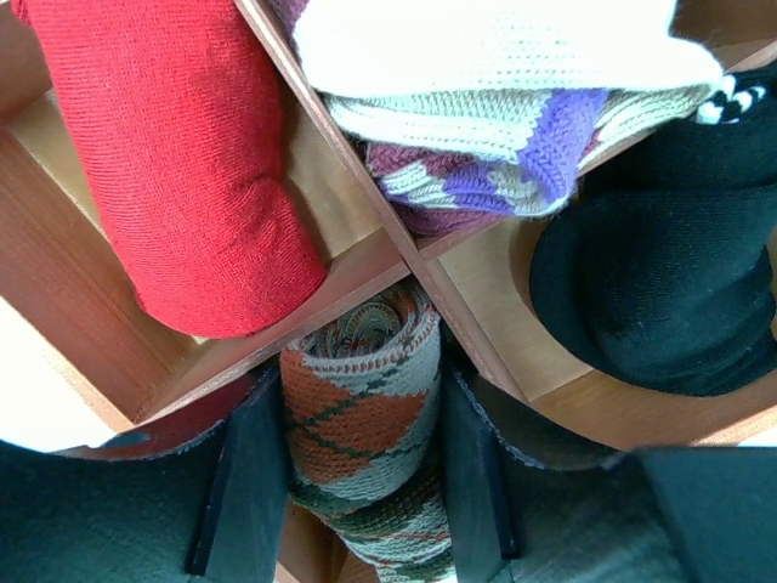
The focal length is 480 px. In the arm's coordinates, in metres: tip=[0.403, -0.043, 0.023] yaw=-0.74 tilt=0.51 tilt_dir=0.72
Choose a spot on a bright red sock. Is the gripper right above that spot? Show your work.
Bright red sock: at (182, 158)
Spot straight below the gripper: (367, 351)
Gap right in the picture ≈ -0.037 m
Gap up in the picture ≈ 0.061 m
Picture right, in the arm's axes = (cos(yaw), sin(yaw)) = (cos(-0.74), sin(-0.74)) = (0.738, -0.674)
Picture up, in the arm's axes = (-sin(yaw), cos(yaw)) = (0.674, 0.738)
Move = gap right × picture right + gap up × picture up = -0.037 × (0.738, -0.674) + 0.061 × (0.674, 0.738) = (0.014, 0.070) m
Target = tip + move = (0.403, -0.043) + (0.014, 0.070) = (0.417, 0.027) m
Length of the move = √(0.014² + 0.070²) = 0.071 m
Lined up (within 0.02 m)? 0.071 ≥ 0.02, so no
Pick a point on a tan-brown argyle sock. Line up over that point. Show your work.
Tan-brown argyle sock: at (362, 413)
Spot straight below the gripper: (367, 351)
Gap right in the picture ≈ -0.001 m
Gap up in the picture ≈ 0.009 m, after correcting for the viewing angle (in raw pixels, the point is below the landing spot)
Picture right, in the arm's axes = (cos(yaw), sin(yaw)) = (cos(-0.74), sin(-0.74)) = (0.738, -0.674)
Picture up, in the arm's axes = (-sin(yaw), cos(yaw)) = (0.674, 0.738)
Move = gap right × picture right + gap up × picture up = -0.001 × (0.738, -0.674) + 0.009 × (0.674, 0.738) = (0.005, 0.007) m
Target = tip + move = (0.403, -0.043) + (0.005, 0.007) = (0.408, -0.036) m
Length of the move = √(0.005² + 0.007²) = 0.009 m
Lined up already (within 0.02 m)? 0.009 < 0.02, so yes
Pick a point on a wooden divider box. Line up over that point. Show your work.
Wooden divider box: at (97, 328)
Spot straight below the gripper: (367, 351)
Gap right in the picture ≈ -0.073 m
Gap up in the picture ≈ 0.015 m
Picture right, in the arm's axes = (cos(yaw), sin(yaw)) = (cos(-0.74), sin(-0.74)) = (0.738, -0.674)
Picture up, in the arm's axes = (-sin(yaw), cos(yaw)) = (0.674, 0.738)
Move = gap right × picture right + gap up × picture up = -0.073 × (0.738, -0.674) + 0.015 × (0.674, 0.738) = (-0.044, 0.060) m
Target = tip + move = (0.403, -0.043) + (-0.044, 0.060) = (0.359, 0.017) m
Length of the move = √((-0.044)² + 0.060²) = 0.074 m
Lined up already (within 0.02 m)? 0.074 ≥ 0.02, so no
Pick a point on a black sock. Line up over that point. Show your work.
Black sock: at (656, 279)
Spot straight below the gripper: (367, 351)
Gap right in the picture ≈ 0.065 m
Gap up in the picture ≈ 0.036 m
Picture right, in the arm's axes = (cos(yaw), sin(yaw)) = (cos(-0.74), sin(-0.74)) = (0.738, -0.674)
Picture up, in the arm's axes = (-sin(yaw), cos(yaw)) = (0.674, 0.738)
Move = gap right × picture right + gap up × picture up = 0.065 × (0.738, -0.674) + 0.036 × (0.674, 0.738) = (0.072, -0.017) m
Target = tip + move = (0.403, -0.043) + (0.072, -0.017) = (0.475, -0.060) m
Length of the move = √(0.072² + (-0.017)²) = 0.074 m
Lined up already (within 0.02 m)? 0.074 ≥ 0.02, so no
